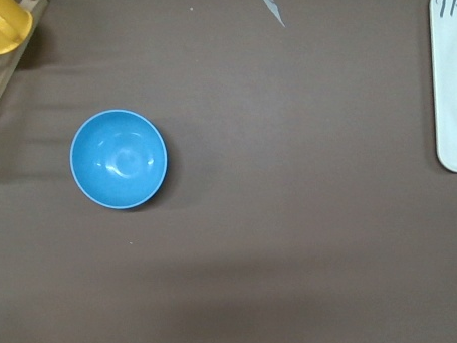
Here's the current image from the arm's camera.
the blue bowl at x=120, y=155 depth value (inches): 22.6
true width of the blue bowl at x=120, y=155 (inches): 5.3
